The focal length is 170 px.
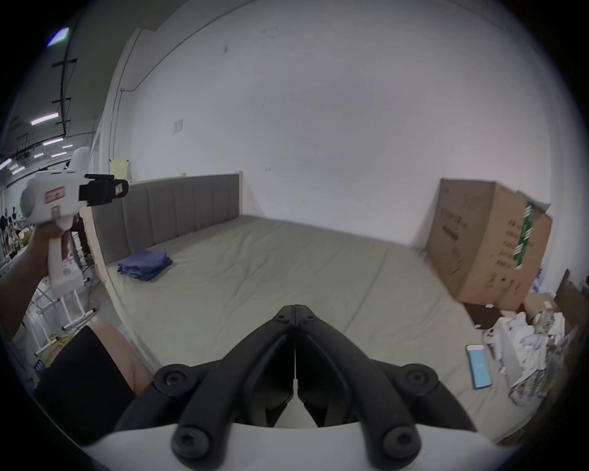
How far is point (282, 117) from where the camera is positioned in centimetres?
113.3

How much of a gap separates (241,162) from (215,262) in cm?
102.4

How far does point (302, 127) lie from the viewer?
3.630 ft

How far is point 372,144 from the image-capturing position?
96.8 centimetres

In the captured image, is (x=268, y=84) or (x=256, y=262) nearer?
(x=256, y=262)

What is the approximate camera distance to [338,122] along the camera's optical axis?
99.9cm

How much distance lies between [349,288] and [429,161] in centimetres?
98.1

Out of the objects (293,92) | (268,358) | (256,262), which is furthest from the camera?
(293,92)

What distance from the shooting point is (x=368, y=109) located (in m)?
0.889

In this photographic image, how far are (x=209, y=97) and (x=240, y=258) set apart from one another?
174.2 cm

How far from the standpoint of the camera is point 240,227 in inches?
45.99

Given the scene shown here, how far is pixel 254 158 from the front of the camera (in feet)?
4.353

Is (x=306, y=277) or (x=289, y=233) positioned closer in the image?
(x=306, y=277)

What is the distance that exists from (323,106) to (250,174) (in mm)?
800

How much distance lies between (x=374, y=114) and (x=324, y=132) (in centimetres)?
37.6

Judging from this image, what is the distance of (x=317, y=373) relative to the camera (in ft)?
0.215

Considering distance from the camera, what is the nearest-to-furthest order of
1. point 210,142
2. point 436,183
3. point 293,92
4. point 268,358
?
point 268,358, point 436,183, point 293,92, point 210,142

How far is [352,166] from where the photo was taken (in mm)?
1070

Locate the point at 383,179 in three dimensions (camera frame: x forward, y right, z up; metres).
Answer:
(1.012, 0.586, 0.370)

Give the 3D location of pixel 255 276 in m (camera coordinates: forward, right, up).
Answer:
(0.631, -0.146, -0.152)

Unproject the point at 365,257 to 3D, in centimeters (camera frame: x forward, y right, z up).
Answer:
(84.4, 36.7, -10.9)

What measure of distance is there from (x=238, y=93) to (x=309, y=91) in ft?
2.250
